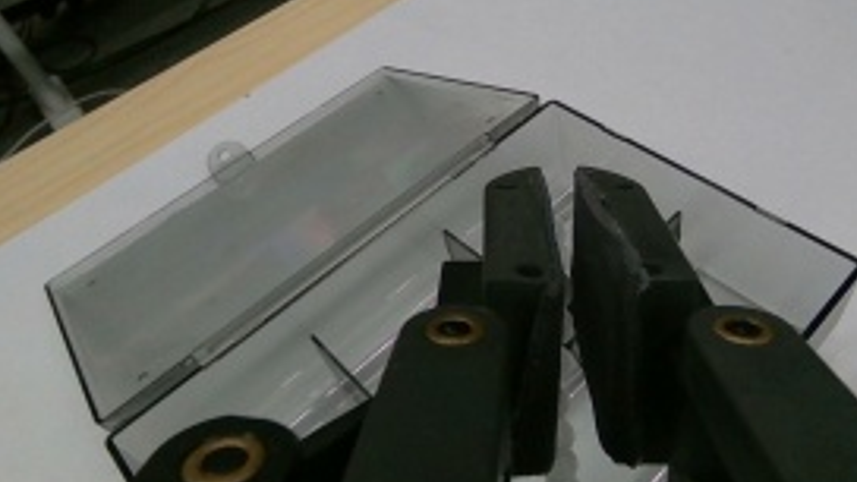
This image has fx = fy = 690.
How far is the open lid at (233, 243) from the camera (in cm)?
26.7
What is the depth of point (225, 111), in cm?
35.4
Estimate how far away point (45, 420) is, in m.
0.244
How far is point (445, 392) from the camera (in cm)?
6.5
